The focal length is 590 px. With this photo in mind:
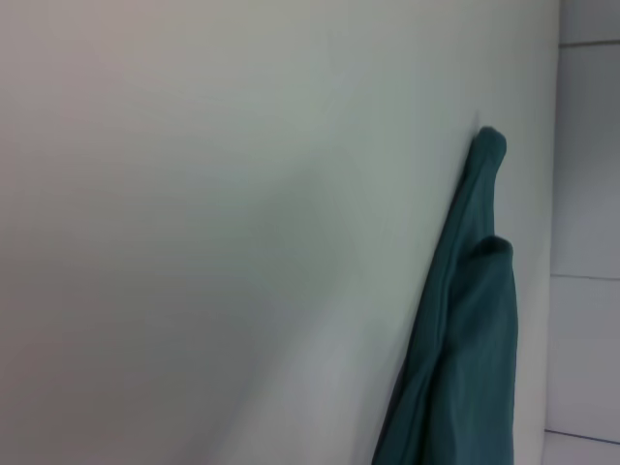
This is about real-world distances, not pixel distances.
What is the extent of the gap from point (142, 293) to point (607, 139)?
94.3 centimetres

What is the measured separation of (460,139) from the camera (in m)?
0.293

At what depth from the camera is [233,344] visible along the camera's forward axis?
0.109m

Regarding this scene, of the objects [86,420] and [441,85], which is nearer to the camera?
[86,420]

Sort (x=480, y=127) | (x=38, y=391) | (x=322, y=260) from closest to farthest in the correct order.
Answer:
1. (x=38, y=391)
2. (x=322, y=260)
3. (x=480, y=127)

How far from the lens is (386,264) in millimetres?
191

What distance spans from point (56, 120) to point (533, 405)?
91.1 centimetres

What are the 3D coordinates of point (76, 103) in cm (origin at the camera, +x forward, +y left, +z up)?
(7.3, 2.8, 1.6)

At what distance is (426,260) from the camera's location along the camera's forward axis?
0.241 meters

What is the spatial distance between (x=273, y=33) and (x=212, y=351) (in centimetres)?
6.2

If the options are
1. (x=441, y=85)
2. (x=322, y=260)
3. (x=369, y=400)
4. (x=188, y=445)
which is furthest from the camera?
(x=441, y=85)

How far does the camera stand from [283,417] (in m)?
0.130

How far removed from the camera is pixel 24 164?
0.225ft

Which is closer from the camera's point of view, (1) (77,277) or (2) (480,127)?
(1) (77,277)

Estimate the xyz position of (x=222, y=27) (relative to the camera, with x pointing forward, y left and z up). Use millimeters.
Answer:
(100, 14, 35)

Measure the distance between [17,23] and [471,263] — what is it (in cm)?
24.6

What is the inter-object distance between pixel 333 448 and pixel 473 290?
0.433 ft

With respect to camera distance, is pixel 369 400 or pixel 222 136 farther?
pixel 369 400

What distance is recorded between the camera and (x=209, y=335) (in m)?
0.102

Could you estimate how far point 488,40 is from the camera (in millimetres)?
350

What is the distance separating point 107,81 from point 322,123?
0.069 m

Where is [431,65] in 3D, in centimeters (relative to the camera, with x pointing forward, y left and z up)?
(23.1, -5.0, 6.7)

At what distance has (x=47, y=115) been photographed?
0.070 metres
